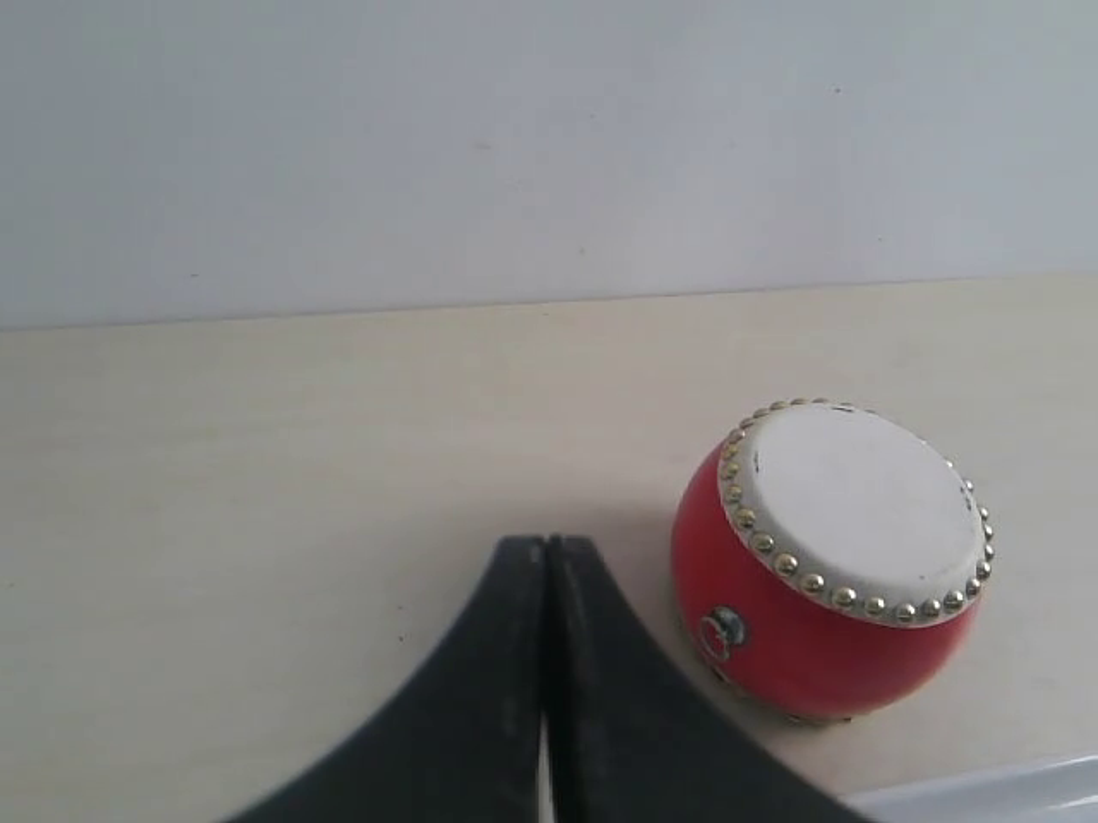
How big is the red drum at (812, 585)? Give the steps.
Physical span ≈ 15.1 cm
Endpoints: (753, 696), (898, 428)
Span in pixels = sqrt((898 - 753)^2 + (696 - 428)^2) = 305 px
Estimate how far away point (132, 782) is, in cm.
35.4
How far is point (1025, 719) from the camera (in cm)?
43.9
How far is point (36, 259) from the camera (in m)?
0.522
